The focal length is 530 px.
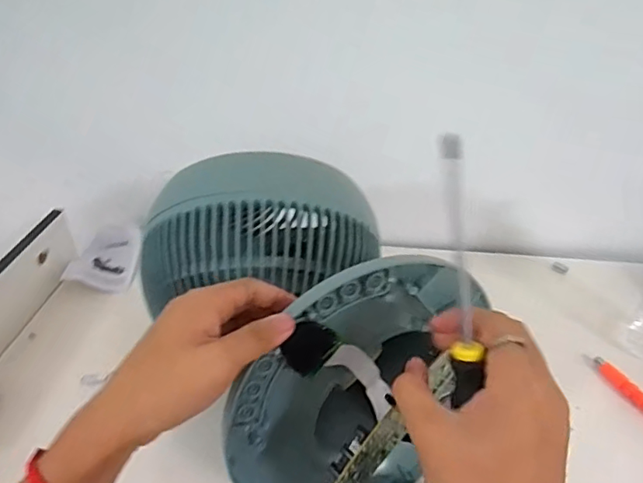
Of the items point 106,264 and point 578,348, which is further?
point 106,264

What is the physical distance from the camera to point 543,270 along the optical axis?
2.470ft

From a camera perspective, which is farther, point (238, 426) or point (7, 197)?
point (7, 197)

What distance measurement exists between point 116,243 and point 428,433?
2.086 ft

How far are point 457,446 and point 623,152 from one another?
751mm

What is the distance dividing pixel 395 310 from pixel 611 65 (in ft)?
2.19

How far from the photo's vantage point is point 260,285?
37.6cm

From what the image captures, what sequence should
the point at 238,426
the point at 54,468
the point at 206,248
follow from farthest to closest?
1. the point at 206,248
2. the point at 238,426
3. the point at 54,468

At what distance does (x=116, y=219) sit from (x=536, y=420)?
810mm

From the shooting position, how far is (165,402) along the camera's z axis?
30.4 centimetres

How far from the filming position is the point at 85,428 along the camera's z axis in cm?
29.8

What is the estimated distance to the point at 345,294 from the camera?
38.0 centimetres

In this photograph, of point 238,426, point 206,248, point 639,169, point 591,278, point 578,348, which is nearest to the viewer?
point 238,426

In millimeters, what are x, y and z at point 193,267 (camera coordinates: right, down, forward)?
(-113, 22, 461)

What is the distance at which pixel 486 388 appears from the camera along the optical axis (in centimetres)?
29.8

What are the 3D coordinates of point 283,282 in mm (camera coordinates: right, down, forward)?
(-34, 35, 453)

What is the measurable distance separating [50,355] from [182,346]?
417mm

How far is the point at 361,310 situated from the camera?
437 mm

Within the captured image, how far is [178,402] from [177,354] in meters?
0.03

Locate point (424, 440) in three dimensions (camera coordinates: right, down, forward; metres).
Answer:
(0.057, 0.111, 0.305)

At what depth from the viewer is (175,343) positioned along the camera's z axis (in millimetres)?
319

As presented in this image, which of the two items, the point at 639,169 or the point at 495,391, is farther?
the point at 639,169

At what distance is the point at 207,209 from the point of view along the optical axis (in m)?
0.46
